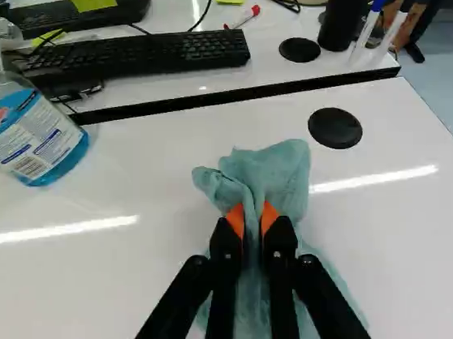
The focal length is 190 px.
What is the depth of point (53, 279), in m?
0.22
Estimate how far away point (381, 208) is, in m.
0.26
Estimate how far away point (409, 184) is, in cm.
28.1
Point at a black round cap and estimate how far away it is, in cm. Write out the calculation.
Position in the image: (334, 127)
Edges: (308, 128), (361, 128)
Apparent span = 361 - 308 = 53 px
Physical span ≈ 8.9 cm
Distance from the camera = focal length * physical span / apparent span = 190 * 8.9 / 53 = 31.9 cm
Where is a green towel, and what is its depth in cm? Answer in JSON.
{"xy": [252, 178], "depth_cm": 15.3}
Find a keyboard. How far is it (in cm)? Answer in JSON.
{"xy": [179, 52], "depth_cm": 37.5}
